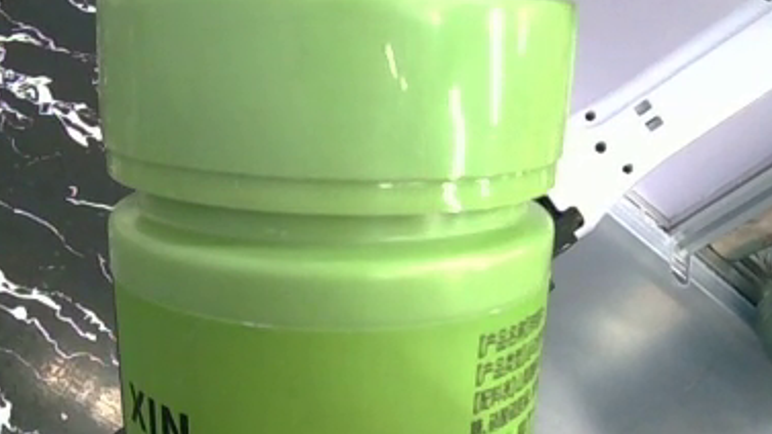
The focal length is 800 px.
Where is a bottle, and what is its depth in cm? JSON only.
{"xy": [330, 242], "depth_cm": 6.9}
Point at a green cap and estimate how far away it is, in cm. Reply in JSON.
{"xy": [304, 99], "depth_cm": 6.4}
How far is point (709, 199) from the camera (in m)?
0.759
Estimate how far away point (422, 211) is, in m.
0.069
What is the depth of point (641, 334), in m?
0.682
